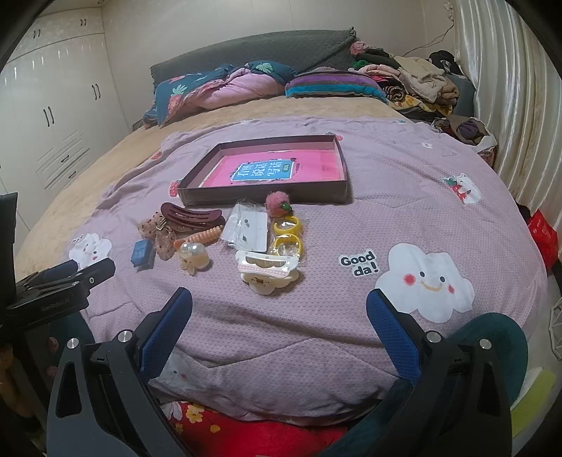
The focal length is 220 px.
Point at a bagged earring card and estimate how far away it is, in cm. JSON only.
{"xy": [246, 229], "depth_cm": 28.8}
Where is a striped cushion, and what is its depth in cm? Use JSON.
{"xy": [334, 86], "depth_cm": 104.0}
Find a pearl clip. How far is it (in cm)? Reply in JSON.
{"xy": [194, 258], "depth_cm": 26.2}
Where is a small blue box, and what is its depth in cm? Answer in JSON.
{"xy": [142, 254], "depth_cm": 27.9}
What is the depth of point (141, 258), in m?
0.274
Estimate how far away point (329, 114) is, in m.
0.766
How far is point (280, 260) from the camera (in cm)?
24.1
